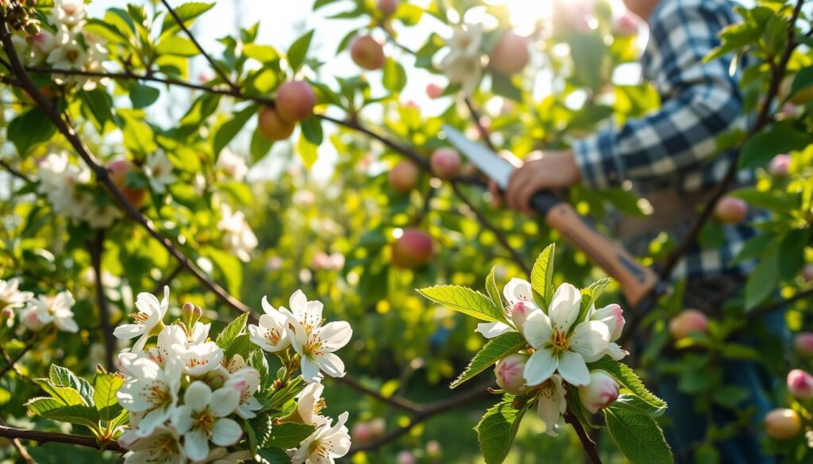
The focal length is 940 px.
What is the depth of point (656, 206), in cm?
114.0
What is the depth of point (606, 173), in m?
1.03
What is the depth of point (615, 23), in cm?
128.1
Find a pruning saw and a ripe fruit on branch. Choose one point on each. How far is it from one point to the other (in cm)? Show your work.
Pruning saw: pixel (570, 227), depth ≈ 98.2 cm
Ripe fruit on branch: pixel (121, 181), depth ≈ 90.7 cm
Offset across the image ≈ 44.9 cm
Depth offset = 98.2 - 90.7 = 7.5 cm
Total distance = √(offset across the image² + depth offset²) = √(44.9² + 7.5²) = 45.5 cm
